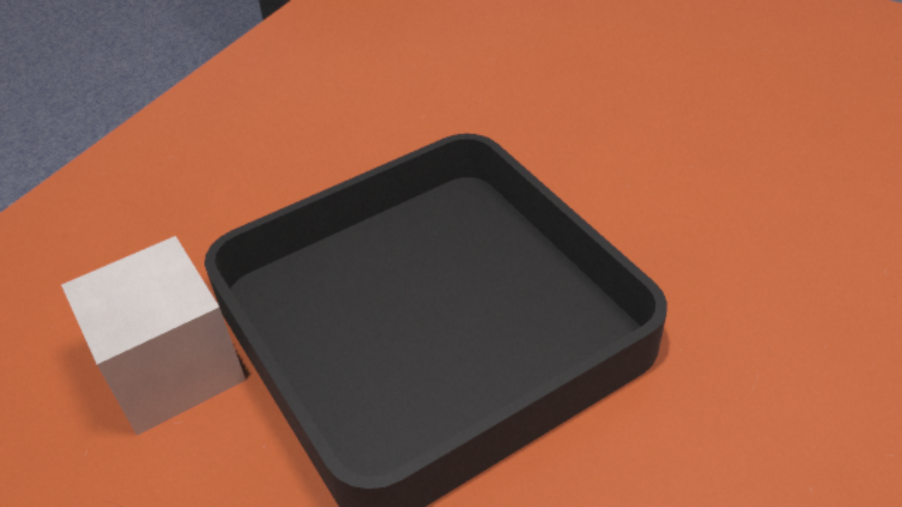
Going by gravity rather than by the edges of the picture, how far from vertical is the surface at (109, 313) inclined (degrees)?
90 deg
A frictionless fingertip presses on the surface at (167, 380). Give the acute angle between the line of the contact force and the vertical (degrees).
90 deg
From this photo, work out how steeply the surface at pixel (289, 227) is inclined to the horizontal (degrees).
90 deg
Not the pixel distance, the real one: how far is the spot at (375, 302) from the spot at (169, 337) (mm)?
126 mm
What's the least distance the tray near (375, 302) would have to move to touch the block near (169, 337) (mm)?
7 mm
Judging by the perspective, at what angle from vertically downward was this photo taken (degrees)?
44 deg
